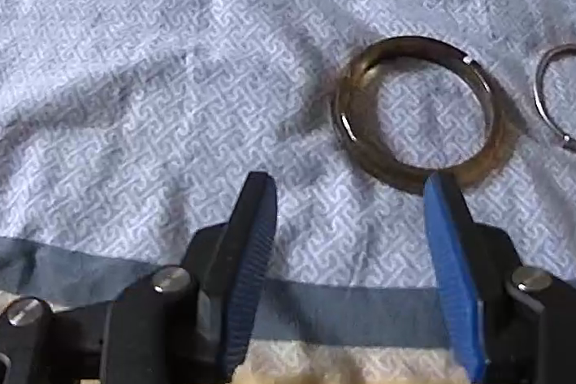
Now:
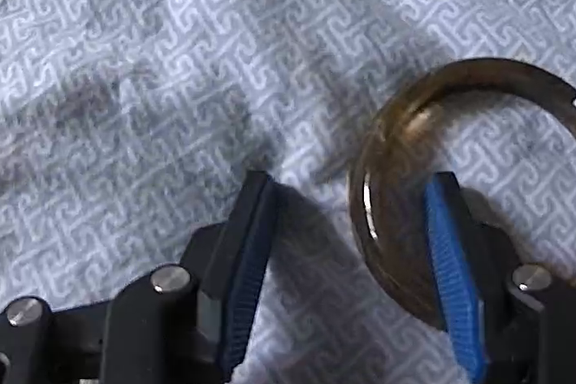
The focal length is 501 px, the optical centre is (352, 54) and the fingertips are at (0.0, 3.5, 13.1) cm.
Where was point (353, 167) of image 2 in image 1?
[333, 94]
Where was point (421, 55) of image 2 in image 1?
[366, 37]
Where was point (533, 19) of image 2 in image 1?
[439, 16]
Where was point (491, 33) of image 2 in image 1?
[410, 26]
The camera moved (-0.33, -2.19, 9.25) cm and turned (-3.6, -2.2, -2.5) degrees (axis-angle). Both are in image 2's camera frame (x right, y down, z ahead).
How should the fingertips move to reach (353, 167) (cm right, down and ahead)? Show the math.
Same point in image 1: (333, 94)
Lens distortion: small
Without the rotation = (333, 94) rotated by (3.6, 2.2, 2.5) degrees = (351, 62)
Disparity in y = 62 − 167 = -105 px
Pixels from centre = 62 − 54 = 8 px
Depth = (focal length × move down − pixels from centre × move ahead) ÷ disparity = (501 × (-2.19) − 8 × 9.25) ÷ (-105) = (-1097.19 − 74) ÷ (-105) = -1171.19 ÷ (-105) = 11.2 cm
Right of the camera = (x − centre x) × depth ÷ focal length = (353 − 352) × 11.2 ÷ 501 = 0.0 cm
Down from the camera = (y − centre y) × depth ÷ focal length = (167 − 54) × 11.2 ÷ 501 = 2.5 cm
From the fingertips = (right, down, depth) − fingertips = (0.0, 2.5, 11.2) − (0.0, 3.5, 13.1) = (0.0, -1.0, -1.9) cm
Between the fingers? maybe
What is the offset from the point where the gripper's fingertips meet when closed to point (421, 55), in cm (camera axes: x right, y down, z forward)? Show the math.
Same point in image 1: (366, 37)
Lens distortion: small
Without the rotation = (366, 37) rotated by (3.6, 2.2, 2.5) degrees = (387, 6)
Disparity in y = 6 − 55 = -49 px
Pixels from centre = 6 − 54 = -48 px
Depth = (focal length × move down − pixels from centre × move ahead) ÷ disparity = (501 × (-2.19) − (-48) × 9.25) ÷ (-49) = (-1097.19 − (-444)) ÷ (-49) = -653.19 ÷ (-49) = 13.3 cm
Right of the camera = (x − centre x) × depth ÷ focal length = (421 − 352) × 13.3 ÷ 501 = 1.8 cm
Down from the camera = (y − centre y) × depth ÷ focal length = (55 − 54) × 13.3 ÷ 501 = 0.0 cm
From the fingertips = (right, down, depth) − fingertips = (1.8, 0.0, 13.3) − (0.0, 3.5, 13.1) = (1.8, -3.5, 0.2) cm
Between the fingers? no
